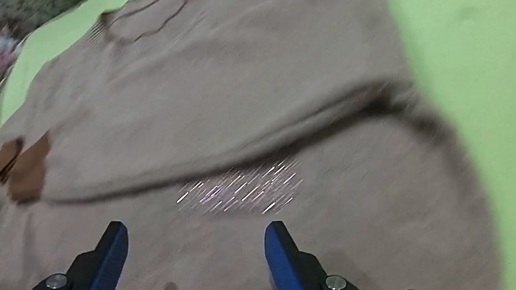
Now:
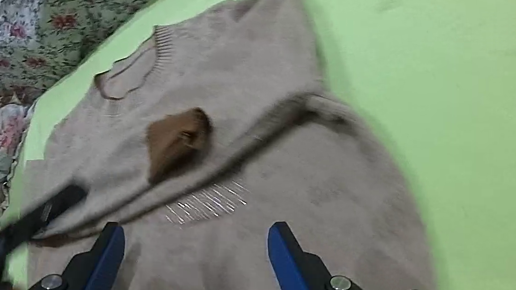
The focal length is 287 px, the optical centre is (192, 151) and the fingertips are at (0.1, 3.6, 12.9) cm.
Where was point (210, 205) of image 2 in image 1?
[244, 195]
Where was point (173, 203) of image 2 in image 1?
[193, 182]
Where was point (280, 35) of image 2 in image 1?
[350, 8]
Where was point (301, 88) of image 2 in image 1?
[380, 75]
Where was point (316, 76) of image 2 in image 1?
[399, 66]
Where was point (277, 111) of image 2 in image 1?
[347, 96]
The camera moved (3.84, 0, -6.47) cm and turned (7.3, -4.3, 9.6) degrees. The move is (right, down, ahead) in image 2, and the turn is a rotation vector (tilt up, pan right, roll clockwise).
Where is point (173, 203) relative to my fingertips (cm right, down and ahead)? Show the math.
In image 1: (193, 182)
Lens distortion: small
Without the rotation = (193, 182) rotated by (-7.3, 4.3, -9.6) degrees = (223, 217)
Shift in x = 223 - 173 = 50 px
Pixels from centre = 223 - 192 = 31 px
Depth = (focal length * move right - pixels from centre * move ahead) / shift = (287 * 3.84 - 31 * (-6.47)) / 50 = (1102.08 - (-200.57)) / 50 = 1302.65 / 50 = 26.1 cm
Right of the camera = (x - centre x) * depth / focal length = (173 - 192) * 26.1 / 287 = -1.7 cm
Down from the camera = (y - centre y) * depth / focal length = (203 - 151) * 26.1 / 287 = 4.7 cm
Offset = (right, down, depth) - fingertips = (-1.7, 4.7, 26.1) - (0.1, 3.6, 12.9) = (-1.8, 1.1, 13.2) cm
Would closing now pinch that exact spot? no
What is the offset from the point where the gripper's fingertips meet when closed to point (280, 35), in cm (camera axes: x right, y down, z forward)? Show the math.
In image 1: (350, 8)
Lens distortion: too large to triangulate
Depth ~ 26.2 cm
Right of the camera ~ 8.8 cm
Down from the camera ~ -11.7 cm
Offset = (right, down, depth) - fingertips = (8.8, -11.7, 26.2) - (0.1, 3.6, 12.9) = (8.7, -15.3, 13.3) cm
Would closing now pinch that exact spot? no
